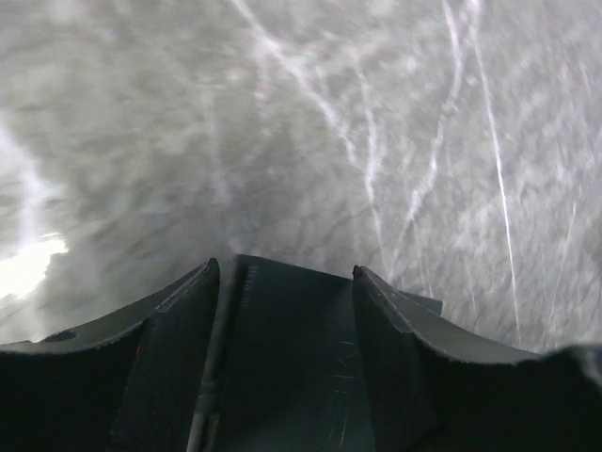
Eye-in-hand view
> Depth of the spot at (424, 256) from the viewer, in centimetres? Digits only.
20.8
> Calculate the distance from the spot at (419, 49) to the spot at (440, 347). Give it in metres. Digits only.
0.194
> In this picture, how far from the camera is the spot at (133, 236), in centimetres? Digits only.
14.2
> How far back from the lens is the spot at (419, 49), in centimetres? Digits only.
21.0
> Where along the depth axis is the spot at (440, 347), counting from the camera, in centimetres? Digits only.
6.8
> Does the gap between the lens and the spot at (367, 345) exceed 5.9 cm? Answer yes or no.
yes
